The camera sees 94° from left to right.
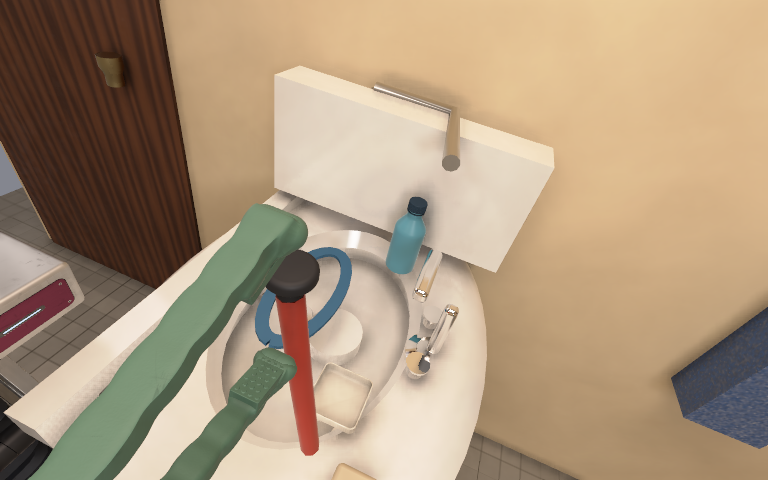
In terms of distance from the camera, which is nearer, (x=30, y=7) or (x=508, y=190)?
(x=508, y=190)

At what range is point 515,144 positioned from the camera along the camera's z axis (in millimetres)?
694

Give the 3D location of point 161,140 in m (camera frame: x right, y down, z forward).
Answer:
(-0.709, -0.317, 1.149)

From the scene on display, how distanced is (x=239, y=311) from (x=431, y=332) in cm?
39.2

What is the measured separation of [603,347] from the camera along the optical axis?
1029 mm

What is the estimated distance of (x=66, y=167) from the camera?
140.9cm

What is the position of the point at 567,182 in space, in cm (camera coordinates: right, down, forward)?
(41.1, -12.9, 80.7)

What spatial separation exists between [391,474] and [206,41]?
3.402 ft

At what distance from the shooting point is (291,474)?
49.9 cm

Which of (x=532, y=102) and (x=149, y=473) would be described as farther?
(x=532, y=102)

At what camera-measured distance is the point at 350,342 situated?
2.477 feet

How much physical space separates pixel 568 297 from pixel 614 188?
33.0 centimetres

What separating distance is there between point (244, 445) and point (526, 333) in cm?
85.8

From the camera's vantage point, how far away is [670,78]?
64.5cm

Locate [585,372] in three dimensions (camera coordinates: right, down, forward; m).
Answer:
(0.618, 0.406, 1.105)

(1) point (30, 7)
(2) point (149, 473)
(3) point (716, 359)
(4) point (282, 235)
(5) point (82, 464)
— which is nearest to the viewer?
(5) point (82, 464)

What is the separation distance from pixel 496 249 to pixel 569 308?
38.2cm

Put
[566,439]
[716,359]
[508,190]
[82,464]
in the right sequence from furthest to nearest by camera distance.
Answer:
1. [566,439]
2. [716,359]
3. [508,190]
4. [82,464]

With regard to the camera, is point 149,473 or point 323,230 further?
point 323,230

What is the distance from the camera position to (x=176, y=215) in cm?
134.2

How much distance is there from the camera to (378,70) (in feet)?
2.658

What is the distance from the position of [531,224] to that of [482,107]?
0.312 m

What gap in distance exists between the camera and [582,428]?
1254 millimetres
